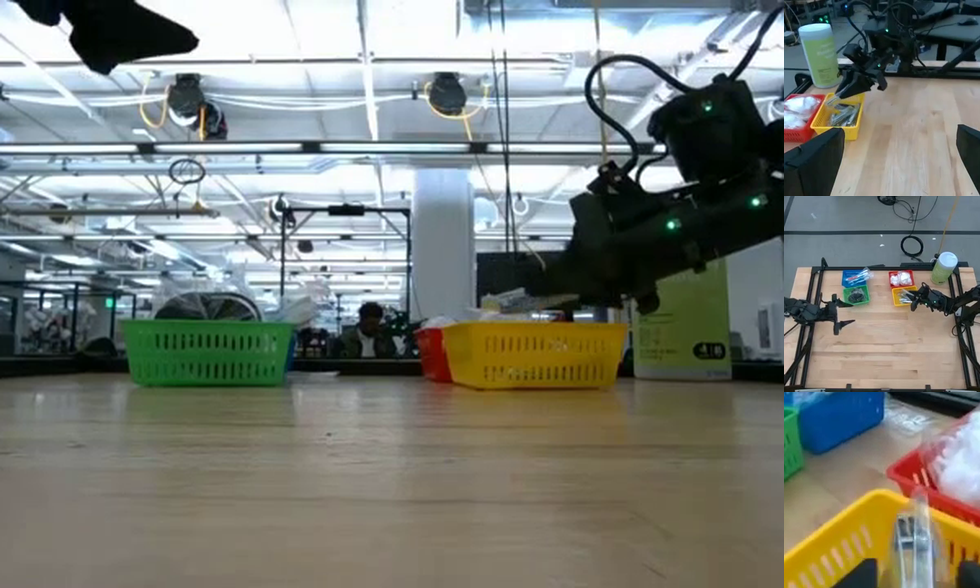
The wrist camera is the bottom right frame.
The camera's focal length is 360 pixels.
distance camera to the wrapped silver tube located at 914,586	4.1 inches.
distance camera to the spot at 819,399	13.6 inches.
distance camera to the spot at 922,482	9.2 inches.
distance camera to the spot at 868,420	15.5 inches.
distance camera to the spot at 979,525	7.3 inches.
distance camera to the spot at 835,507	11.8 inches.
